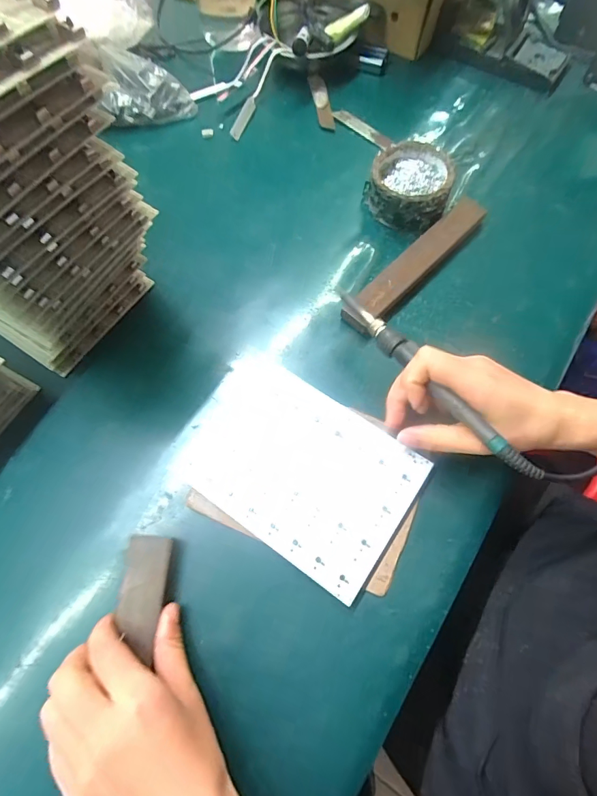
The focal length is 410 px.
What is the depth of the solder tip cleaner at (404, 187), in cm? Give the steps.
Opposite edges: (426, 143), (399, 231)
Real span ≈ 9.8 cm
Span in pixels = √((426 − 399)² + (231 − 143)²) = 92 px
Depth = focal length × real span / span in pixels = 410 × 9.8 / 92 = 43.7 cm
